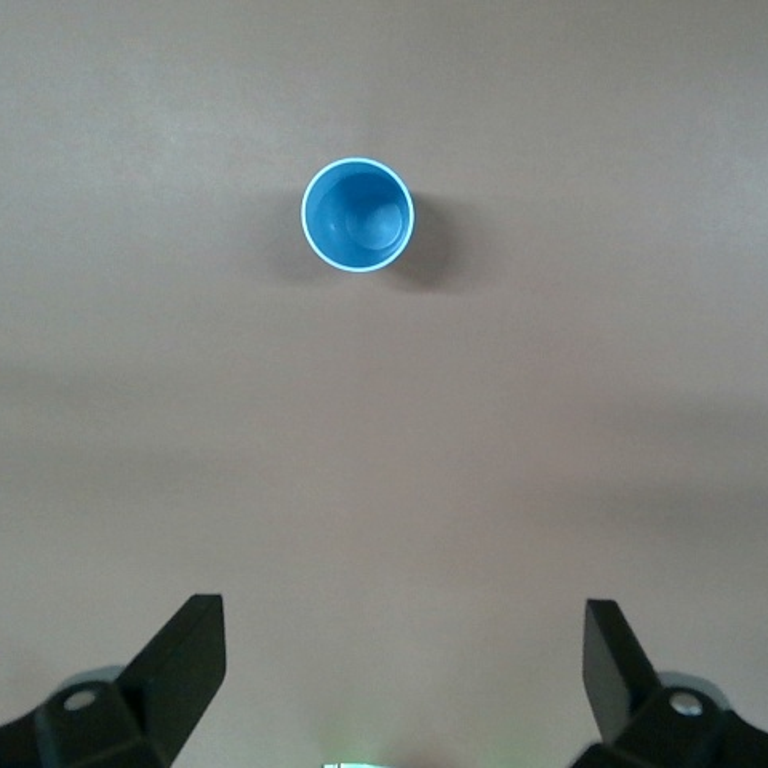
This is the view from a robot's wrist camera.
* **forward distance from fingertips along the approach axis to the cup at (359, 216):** 39.6 centimeters
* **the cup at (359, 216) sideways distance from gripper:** Left by 6.5 centimeters
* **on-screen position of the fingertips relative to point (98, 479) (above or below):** Below
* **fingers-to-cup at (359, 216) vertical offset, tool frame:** Up by 16.3 centimeters
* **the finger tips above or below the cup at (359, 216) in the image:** Below
